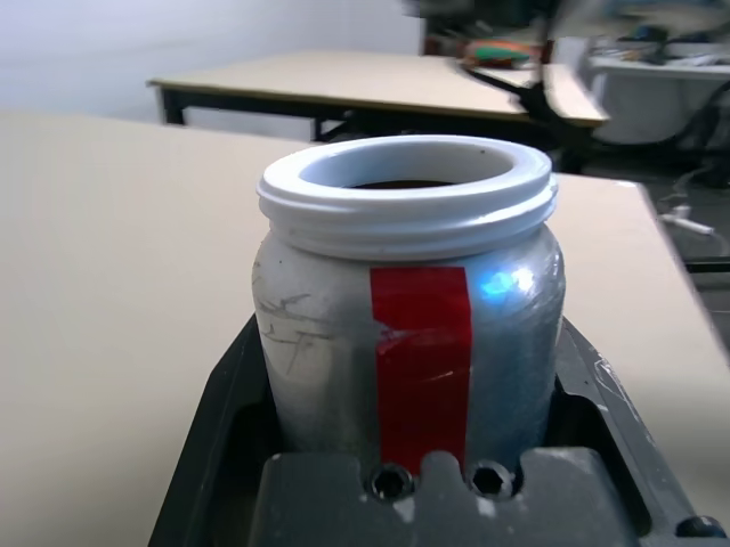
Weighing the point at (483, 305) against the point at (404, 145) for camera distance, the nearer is the point at (483, 305).
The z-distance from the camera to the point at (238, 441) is 8 cm.
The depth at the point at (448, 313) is 6 cm.
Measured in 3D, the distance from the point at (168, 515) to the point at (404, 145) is 8 cm.
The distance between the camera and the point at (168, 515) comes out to 6 cm.
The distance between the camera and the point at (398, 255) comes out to 6 cm.
